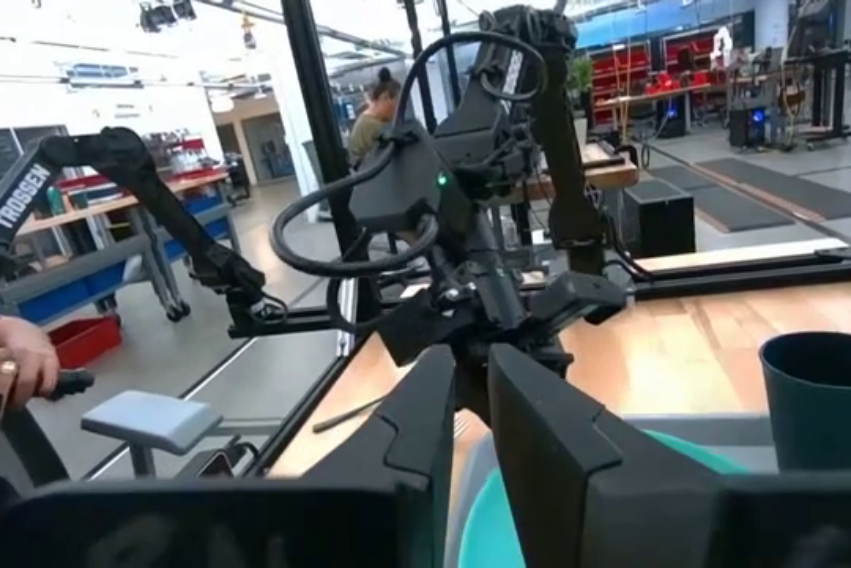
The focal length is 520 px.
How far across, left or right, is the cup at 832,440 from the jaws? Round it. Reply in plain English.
It comes to 0.25 metres right.

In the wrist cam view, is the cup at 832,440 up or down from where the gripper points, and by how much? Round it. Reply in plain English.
Should be 0.15 metres down.

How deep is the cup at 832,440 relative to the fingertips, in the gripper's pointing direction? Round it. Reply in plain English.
0.18 metres along the approach axis.

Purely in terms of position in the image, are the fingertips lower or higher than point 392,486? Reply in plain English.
The fingertips are higher in the image.

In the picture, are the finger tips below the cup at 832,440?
No.

